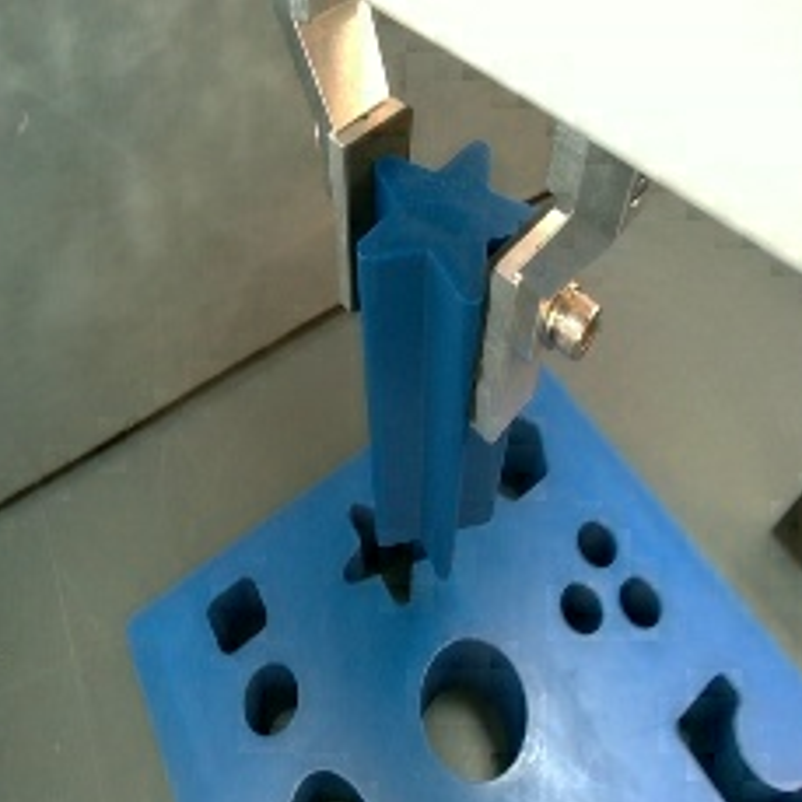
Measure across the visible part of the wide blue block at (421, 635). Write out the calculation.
Actual size ≈ 27.5 cm
Edge pixels: (131, 635), (765, 635)
Size in pixels = 765 − 131 = 634 px
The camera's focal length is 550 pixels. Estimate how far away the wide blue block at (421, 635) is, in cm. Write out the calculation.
Distance = focal length × actual size / size in pixels = 550 × 27.5 / 634 = 23.9 cm
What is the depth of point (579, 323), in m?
0.110
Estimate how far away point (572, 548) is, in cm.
25.4
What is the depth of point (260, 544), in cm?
25.8
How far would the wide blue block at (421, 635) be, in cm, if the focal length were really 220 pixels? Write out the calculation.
Distance = focal length × actual size / size in pixels = 220 × 27.5 / 634 = 9.5 cm
